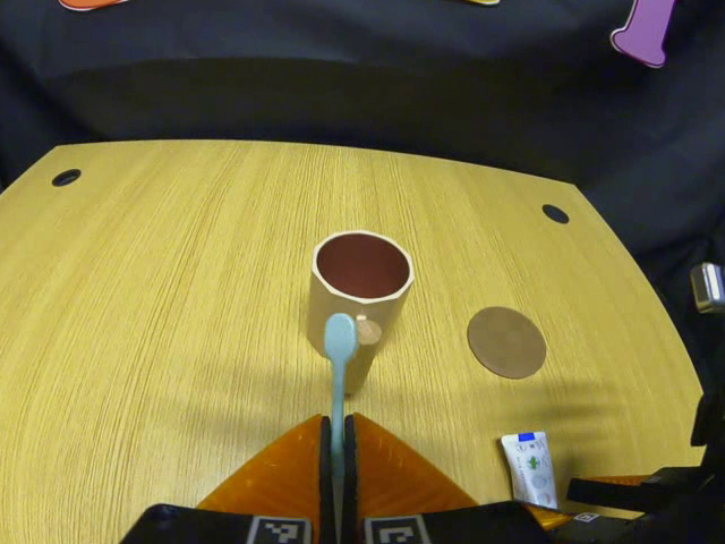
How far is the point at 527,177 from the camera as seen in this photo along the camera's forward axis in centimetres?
66.2

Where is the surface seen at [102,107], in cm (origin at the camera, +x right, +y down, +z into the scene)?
(-45.9, -34.1, 46.1)

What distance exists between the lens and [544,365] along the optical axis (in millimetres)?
339

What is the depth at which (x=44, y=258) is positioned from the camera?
1.015 feet

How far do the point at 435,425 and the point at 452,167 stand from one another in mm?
508

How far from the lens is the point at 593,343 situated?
37.1cm

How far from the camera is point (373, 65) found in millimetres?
481

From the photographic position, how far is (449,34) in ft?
1.435

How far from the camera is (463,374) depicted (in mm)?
318

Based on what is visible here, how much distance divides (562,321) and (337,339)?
1.129ft

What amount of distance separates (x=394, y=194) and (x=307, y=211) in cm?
14.0

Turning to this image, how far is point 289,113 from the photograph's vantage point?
543 mm

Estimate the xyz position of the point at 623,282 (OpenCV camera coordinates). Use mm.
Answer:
(428, 18, 481)

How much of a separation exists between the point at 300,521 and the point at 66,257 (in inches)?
16.75

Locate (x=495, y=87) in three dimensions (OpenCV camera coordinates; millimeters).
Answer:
(231, -355, 515)

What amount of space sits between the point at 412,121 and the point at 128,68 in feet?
1.653

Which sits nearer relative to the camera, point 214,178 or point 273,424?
point 273,424

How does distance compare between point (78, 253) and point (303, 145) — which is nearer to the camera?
point (78, 253)

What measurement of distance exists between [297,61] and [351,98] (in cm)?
11.3

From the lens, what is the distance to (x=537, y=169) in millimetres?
652

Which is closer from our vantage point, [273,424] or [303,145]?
[273,424]
